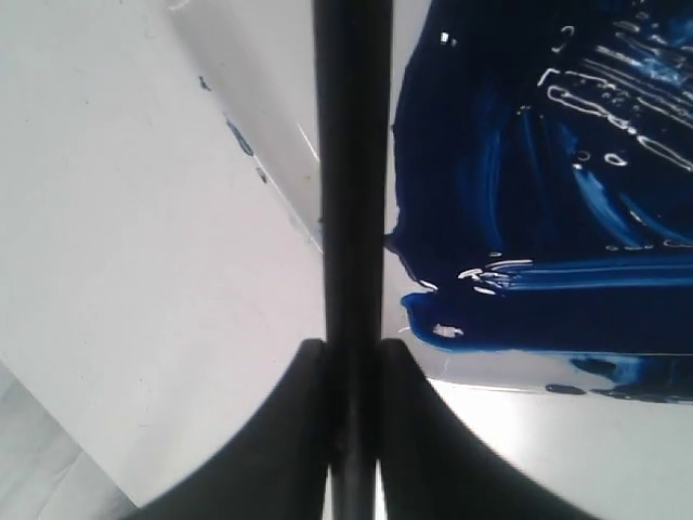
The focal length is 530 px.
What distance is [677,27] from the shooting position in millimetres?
111

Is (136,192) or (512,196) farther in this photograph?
(136,192)

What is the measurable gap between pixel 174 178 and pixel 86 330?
21.9 cm

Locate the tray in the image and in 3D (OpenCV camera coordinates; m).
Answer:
(272, 98), at (-0.023, -0.042, 0.164)

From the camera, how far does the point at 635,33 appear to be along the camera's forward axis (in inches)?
4.54

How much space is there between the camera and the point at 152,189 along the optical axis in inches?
8.92

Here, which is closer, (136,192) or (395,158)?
(395,158)

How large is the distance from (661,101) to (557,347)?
10.1 cm

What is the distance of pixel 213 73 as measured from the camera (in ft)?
0.519

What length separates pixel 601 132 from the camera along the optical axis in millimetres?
133

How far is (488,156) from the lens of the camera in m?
0.150

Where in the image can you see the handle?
[349,163]

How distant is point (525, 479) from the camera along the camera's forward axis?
0.068 m

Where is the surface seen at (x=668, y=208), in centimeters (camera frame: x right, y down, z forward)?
(8.4, -0.7, 14.1)

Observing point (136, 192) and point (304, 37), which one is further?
point (136, 192)

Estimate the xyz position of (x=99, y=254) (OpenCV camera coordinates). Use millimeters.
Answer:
(-132, 10, 287)

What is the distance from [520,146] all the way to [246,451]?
0.352ft

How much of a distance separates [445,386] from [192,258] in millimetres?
133

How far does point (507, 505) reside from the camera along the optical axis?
0.061m
